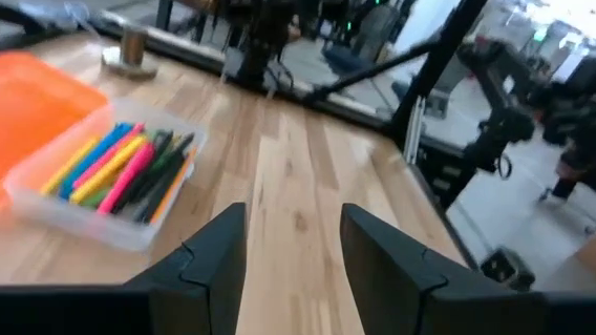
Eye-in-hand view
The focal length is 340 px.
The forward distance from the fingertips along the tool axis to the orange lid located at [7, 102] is 30.0 centimetres.
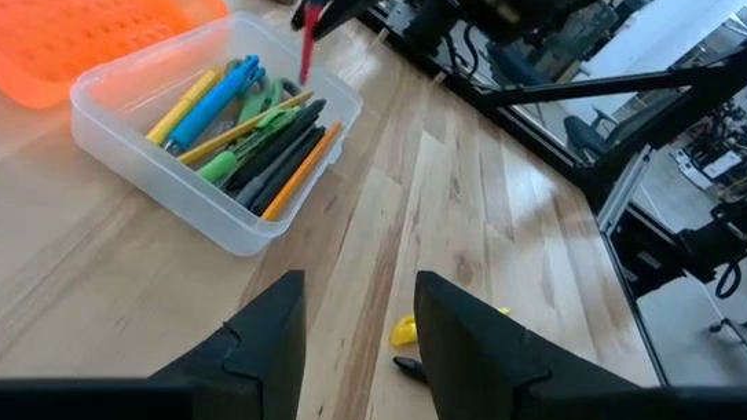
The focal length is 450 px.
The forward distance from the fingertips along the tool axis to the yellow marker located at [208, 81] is 24.2 centimetres.
